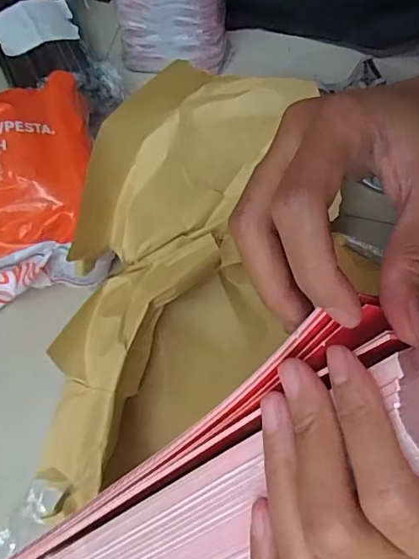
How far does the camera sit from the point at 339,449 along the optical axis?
13.8 centimetres

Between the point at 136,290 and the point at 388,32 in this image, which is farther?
the point at 388,32

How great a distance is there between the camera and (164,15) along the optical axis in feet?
1.905

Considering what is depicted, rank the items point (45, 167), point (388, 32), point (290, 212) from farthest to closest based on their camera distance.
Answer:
point (388, 32) → point (45, 167) → point (290, 212)

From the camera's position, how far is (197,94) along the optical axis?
1.418ft

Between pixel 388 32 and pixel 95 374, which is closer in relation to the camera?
pixel 95 374

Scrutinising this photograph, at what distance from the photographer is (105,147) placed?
1.376 feet

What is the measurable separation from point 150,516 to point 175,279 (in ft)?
0.857

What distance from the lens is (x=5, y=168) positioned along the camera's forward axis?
1.538ft

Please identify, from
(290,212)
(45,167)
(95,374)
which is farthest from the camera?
(45,167)

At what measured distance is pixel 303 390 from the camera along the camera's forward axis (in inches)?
5.89

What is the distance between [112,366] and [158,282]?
3.13 inches

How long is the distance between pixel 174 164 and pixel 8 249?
181 mm

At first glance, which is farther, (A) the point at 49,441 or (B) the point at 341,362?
(A) the point at 49,441

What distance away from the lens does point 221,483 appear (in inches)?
7.06

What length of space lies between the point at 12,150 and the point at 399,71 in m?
0.519

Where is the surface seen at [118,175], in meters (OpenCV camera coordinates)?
(-0.079, -0.099, 0.448)

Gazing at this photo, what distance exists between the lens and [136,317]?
0.436 m

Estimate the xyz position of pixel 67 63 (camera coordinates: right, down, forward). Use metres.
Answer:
(-0.165, -0.263, 0.578)

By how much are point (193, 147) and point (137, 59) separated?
0.262 meters

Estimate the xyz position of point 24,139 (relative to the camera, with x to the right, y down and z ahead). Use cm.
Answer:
(-17.0, -13.7, 47.4)

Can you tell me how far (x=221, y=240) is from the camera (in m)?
0.471
